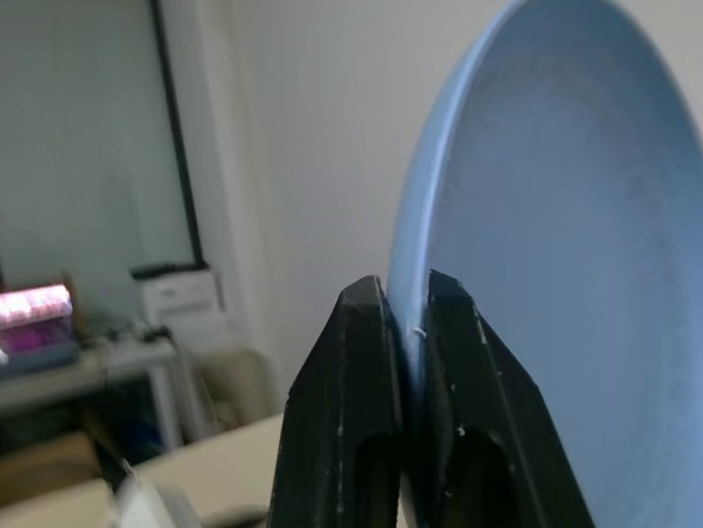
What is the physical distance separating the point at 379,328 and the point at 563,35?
0.352ft

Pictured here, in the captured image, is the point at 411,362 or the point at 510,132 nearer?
the point at 411,362

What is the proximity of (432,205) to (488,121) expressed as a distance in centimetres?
6.0

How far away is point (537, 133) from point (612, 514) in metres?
0.12

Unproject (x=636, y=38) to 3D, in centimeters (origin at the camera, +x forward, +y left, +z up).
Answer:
(14.4, -8.7, 6.9)

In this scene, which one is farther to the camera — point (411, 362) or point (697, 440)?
point (697, 440)

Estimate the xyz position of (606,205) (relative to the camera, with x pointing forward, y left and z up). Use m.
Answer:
(0.170, -0.092, 0.021)

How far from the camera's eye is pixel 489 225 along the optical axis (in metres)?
0.13

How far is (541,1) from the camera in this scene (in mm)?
110

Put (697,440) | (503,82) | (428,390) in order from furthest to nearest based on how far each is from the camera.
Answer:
(697,440), (503,82), (428,390)

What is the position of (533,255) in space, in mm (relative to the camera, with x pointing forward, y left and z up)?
(143, -55, 3)

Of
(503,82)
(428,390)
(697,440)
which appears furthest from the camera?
(697,440)

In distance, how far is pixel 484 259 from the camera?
0.414 feet

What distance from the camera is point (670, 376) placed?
182 mm

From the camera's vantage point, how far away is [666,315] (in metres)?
0.19

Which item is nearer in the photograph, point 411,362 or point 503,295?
point 411,362

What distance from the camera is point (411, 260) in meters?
0.08

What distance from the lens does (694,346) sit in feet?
0.60

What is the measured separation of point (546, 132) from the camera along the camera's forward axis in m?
0.14

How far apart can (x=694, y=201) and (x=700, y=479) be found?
0.329ft

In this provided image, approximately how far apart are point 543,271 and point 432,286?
85 mm

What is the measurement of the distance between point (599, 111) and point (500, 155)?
0.05 meters

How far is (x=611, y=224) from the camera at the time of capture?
17.3 cm
